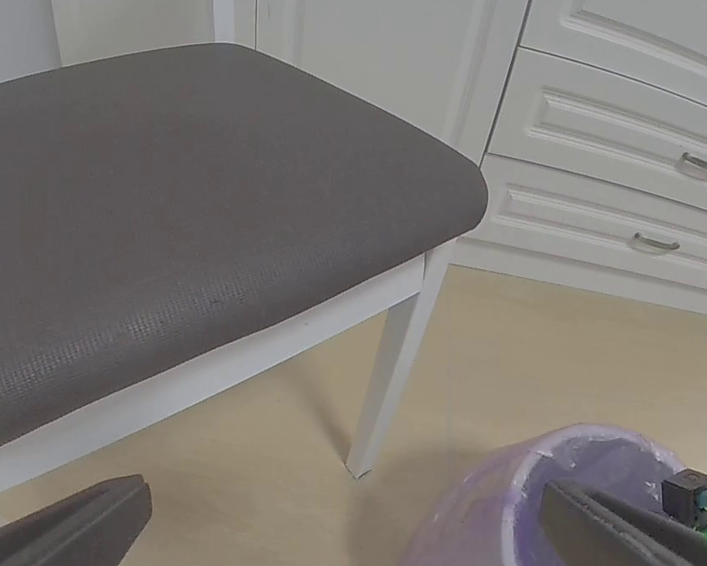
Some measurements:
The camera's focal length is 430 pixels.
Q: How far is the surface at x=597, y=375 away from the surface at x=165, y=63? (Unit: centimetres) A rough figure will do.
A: 81 centimetres
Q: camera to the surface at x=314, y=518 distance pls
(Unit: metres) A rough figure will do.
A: 0.50 metres
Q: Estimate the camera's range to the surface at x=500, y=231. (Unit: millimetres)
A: 811 millimetres
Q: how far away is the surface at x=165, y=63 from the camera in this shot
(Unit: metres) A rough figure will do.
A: 0.35 metres
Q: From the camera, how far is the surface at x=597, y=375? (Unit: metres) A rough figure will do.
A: 0.72 metres
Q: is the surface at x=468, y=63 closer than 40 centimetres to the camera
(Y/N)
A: N
